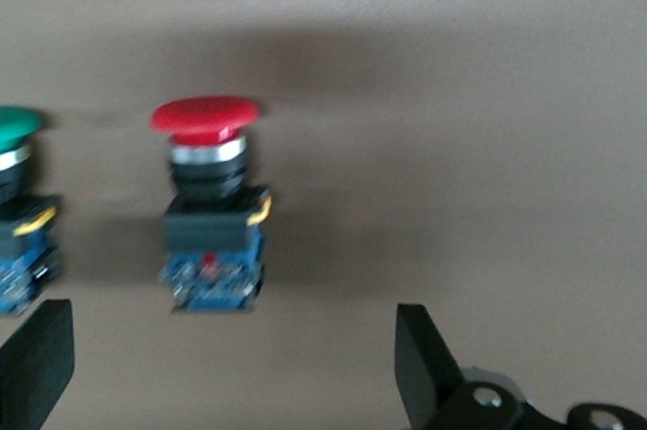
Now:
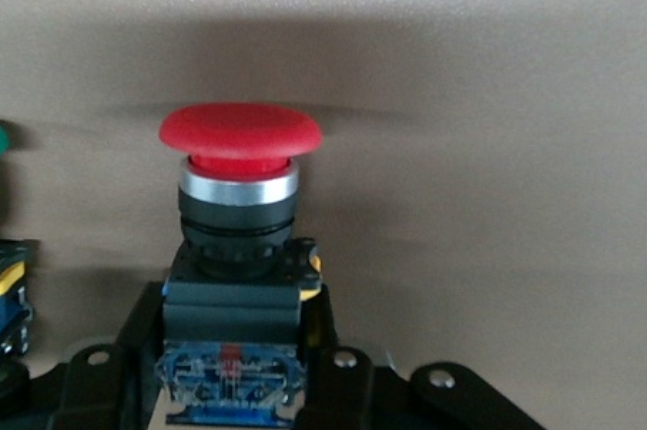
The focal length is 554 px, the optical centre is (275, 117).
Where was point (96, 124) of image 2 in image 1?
[102, 110]
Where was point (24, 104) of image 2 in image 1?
[51, 96]
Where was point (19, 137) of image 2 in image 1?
[47, 120]
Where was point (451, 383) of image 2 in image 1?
on the gripper
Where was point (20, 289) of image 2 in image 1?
[51, 229]
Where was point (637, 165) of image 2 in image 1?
[487, 132]
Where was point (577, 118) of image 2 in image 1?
[442, 99]
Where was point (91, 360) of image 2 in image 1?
on the gripper
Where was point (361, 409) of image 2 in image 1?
on the gripper
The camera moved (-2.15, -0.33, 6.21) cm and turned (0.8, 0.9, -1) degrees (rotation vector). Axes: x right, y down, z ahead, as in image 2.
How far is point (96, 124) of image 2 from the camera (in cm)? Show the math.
Same point in image 1: (102, 110)
Lens distortion: small
Without the rotation = (102, 110) rotated by (-0.8, -0.9, 1) degrees = (93, 115)
Disparity in y = 115 − 124 = -9 px, too small to triangulate
Depth ≈ 15.8 cm
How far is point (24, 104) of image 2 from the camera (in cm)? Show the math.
Same point in image 1: (51, 96)
Lens distortion: small
Without the rotation = (51, 96) rotated by (-0.8, -0.9, 1) degrees = (41, 100)
Disparity in x = 41 − 24 = 17 px
Pixels from centre = 41 − 275 = -234 px
Depth = (focal length × move right − pixels from centre × move ahead) / disparity = (554 × (-2.15) − (-234) × 6.21) / 17 = (-1191.1 − (-1453.14)) / 17 = 262.04 / 17 = 15.4 cm
